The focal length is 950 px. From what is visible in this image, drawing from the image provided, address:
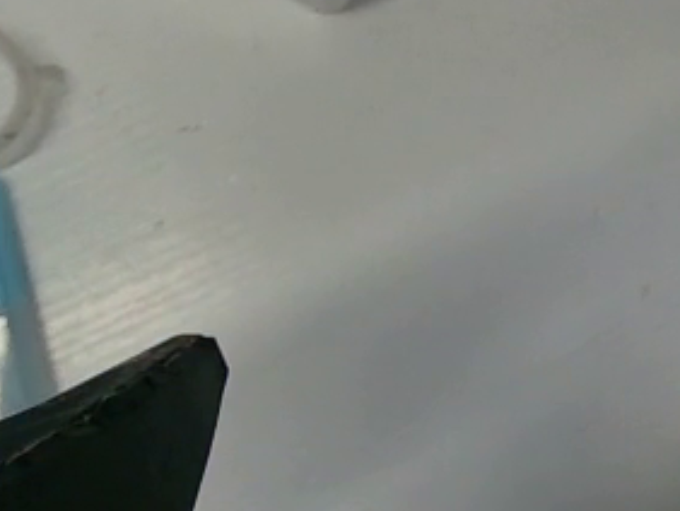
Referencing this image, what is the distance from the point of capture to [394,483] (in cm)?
33.8

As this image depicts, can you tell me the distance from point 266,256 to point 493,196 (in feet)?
0.278

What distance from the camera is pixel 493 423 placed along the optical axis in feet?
1.123

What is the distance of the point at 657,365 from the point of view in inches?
13.77

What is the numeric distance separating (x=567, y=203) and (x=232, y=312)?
0.128 meters

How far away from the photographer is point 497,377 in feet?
1.128

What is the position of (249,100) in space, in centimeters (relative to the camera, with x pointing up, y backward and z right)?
(5.4, -34.2, -3.0)

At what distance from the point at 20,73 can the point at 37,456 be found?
251 millimetres

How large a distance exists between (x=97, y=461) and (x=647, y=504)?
28.1 cm

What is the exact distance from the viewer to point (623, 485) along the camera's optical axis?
34.5 cm

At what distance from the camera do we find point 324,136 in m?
0.343

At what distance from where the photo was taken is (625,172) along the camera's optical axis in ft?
1.158

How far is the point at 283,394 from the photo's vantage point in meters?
0.336

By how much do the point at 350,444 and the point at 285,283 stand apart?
0.200 feet

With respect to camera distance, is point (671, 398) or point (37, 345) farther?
point (671, 398)

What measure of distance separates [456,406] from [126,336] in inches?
4.56

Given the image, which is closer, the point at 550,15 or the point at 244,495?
the point at 244,495

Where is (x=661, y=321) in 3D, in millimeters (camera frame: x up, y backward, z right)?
(-26, -351, 124)

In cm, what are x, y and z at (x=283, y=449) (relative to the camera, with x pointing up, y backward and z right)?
(-6.7, -33.5, -1.8)

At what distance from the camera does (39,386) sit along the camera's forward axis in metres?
0.325

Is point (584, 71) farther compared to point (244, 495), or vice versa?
point (584, 71)
